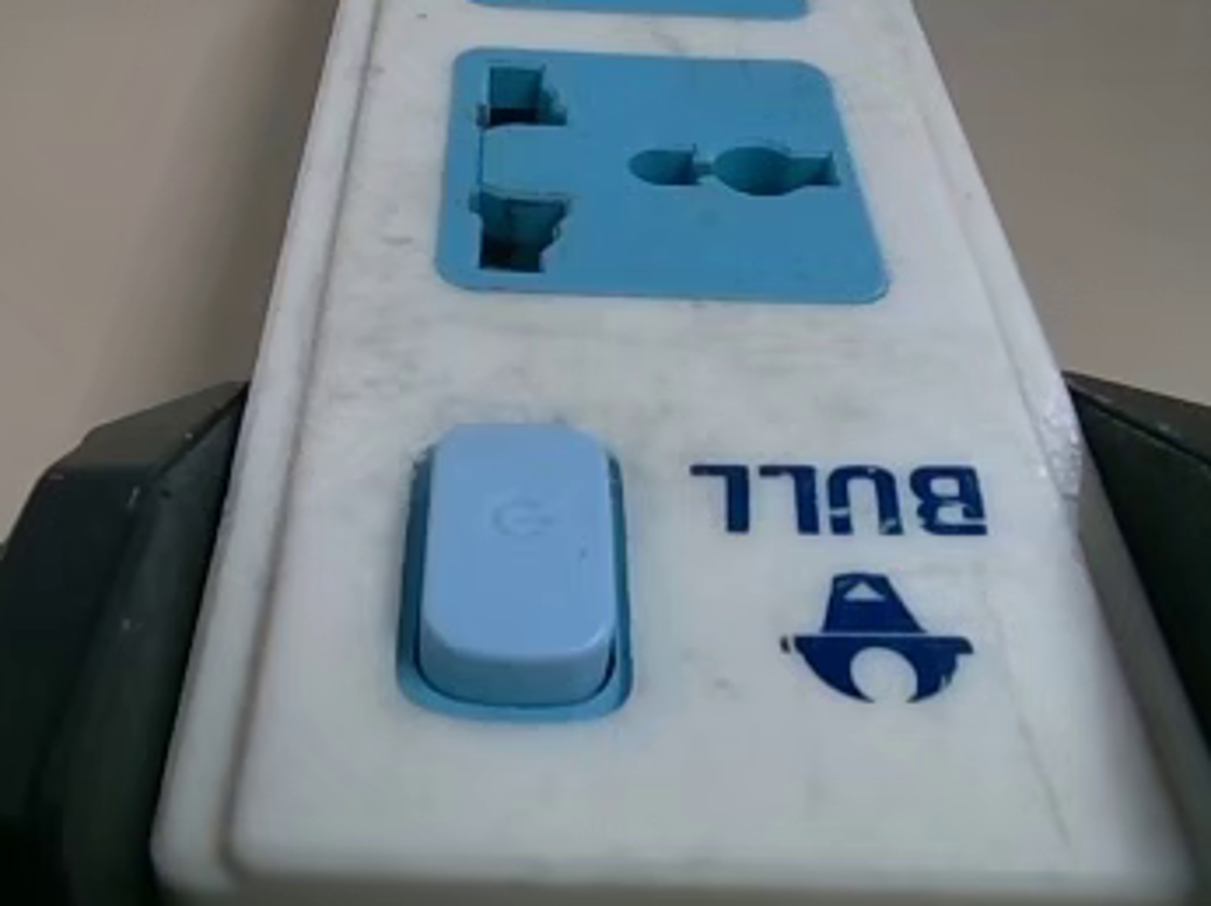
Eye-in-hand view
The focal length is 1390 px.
I'd like to know the width of the blue switch seen at <516, 599>. Use centimeters. Return JSON. Answer: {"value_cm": 1.1}
